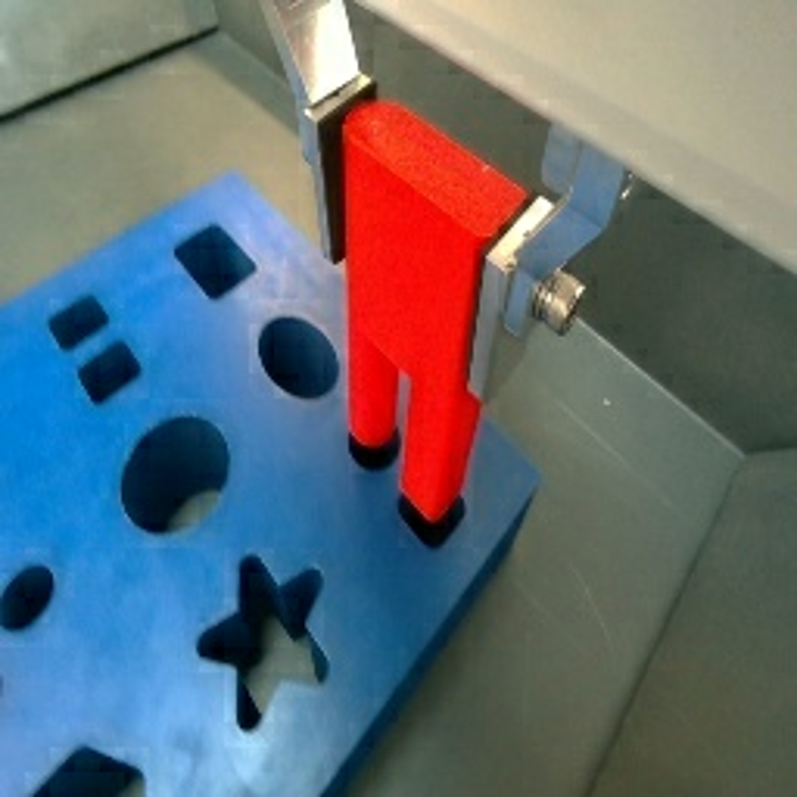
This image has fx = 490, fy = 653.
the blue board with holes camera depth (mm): 178
